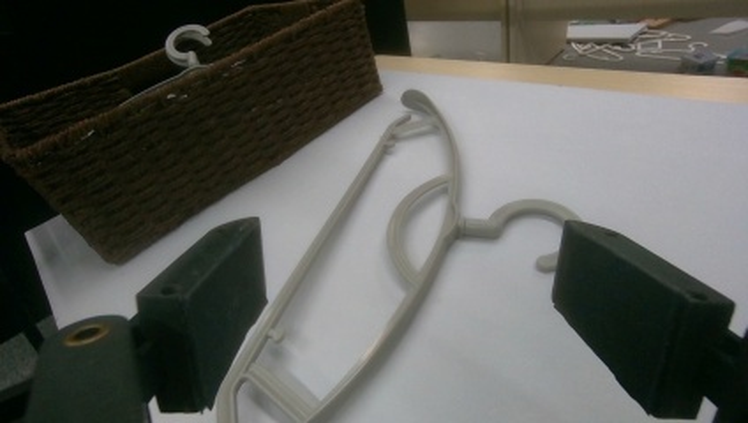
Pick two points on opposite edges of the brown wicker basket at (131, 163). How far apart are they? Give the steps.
Real span: about 36.8 cm
Edges: (41, 192), (373, 59)
Apparent span = sqrt((373 - 41)^2 + (192 - 59)^2) = 358 px
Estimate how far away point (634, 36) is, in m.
1.796
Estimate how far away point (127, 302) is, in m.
0.315
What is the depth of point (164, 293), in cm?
6.6
